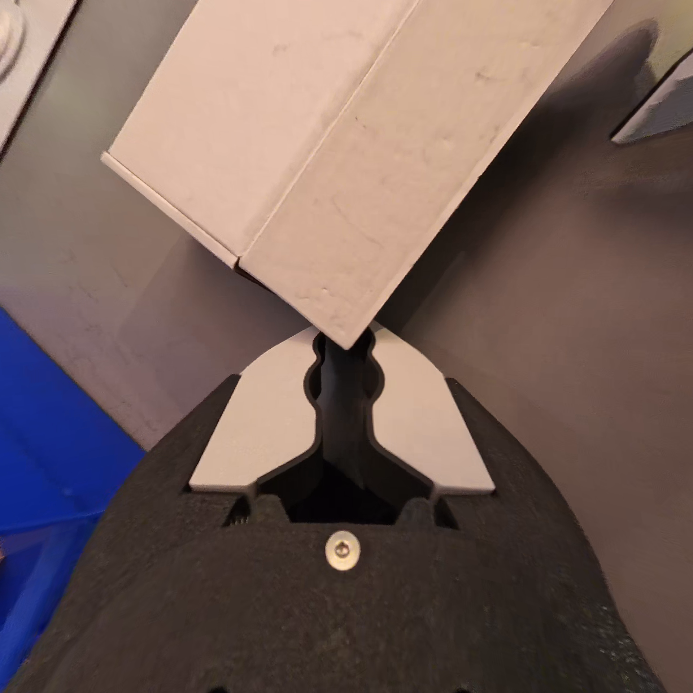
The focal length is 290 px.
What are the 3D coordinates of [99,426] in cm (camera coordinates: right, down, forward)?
(-14.9, 4.9, 17.6)

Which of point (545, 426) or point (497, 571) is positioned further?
point (545, 426)

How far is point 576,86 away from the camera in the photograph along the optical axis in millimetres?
129

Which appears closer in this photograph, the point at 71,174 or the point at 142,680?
the point at 142,680

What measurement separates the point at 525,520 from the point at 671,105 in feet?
0.426

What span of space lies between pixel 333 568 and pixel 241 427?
0.135 feet

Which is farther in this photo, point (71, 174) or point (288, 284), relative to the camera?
point (71, 174)

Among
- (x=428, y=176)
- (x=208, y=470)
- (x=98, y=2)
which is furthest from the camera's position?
(x=98, y=2)

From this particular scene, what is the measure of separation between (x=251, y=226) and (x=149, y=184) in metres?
0.057

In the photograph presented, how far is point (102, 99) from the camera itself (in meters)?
0.232

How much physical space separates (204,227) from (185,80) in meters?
0.069

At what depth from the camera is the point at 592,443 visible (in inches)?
4.48

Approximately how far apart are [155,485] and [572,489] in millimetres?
142

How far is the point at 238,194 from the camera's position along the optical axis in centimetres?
11.2

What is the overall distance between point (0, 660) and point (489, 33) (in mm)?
305

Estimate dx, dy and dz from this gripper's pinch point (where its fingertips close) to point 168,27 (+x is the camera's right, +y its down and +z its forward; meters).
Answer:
(-0.132, -0.230, 0.074)

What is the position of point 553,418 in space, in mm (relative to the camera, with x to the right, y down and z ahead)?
(85, 29, 119)

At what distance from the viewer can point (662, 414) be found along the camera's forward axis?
0.355ft

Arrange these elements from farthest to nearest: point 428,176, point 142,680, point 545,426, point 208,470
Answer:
point 545,426
point 428,176
point 208,470
point 142,680

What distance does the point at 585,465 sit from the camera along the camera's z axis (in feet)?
0.373

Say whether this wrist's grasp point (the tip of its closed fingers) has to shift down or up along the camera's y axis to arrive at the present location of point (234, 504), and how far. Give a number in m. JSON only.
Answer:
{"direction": "down", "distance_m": 0.041}

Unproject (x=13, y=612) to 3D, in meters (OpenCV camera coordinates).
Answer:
(-0.142, 0.114, 0.124)

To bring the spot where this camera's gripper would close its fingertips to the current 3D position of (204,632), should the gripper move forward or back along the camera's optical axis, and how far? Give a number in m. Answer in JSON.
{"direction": "back", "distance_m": 0.103}

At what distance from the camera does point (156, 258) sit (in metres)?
0.195

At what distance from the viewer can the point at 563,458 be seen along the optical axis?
0.116 metres

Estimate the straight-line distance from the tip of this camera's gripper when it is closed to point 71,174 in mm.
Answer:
271

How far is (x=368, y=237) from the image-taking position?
10.2 cm
